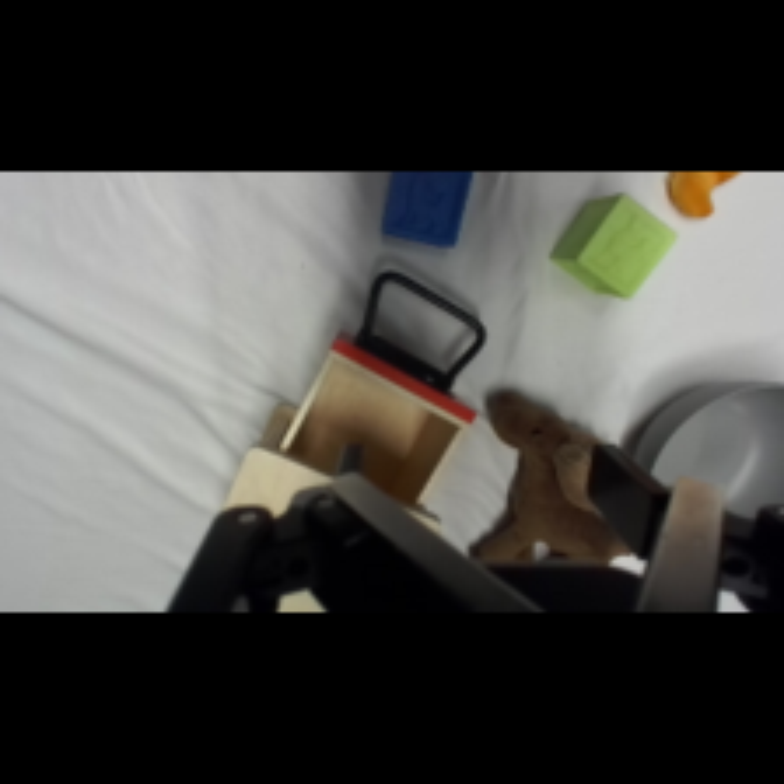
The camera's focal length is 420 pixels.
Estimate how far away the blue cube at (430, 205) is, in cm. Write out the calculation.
Physical size ≈ 5.8 cm
Endpoints: (386, 196), (465, 212)
Size in pixels = √((465 - 386)² + (212 - 196)²) = 81 px
Depth = focal length · physical size / size in pixels = 420 · 5.8 / 81 = 30.1 cm
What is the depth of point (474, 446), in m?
0.419
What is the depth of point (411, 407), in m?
0.392
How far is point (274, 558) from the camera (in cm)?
10.1
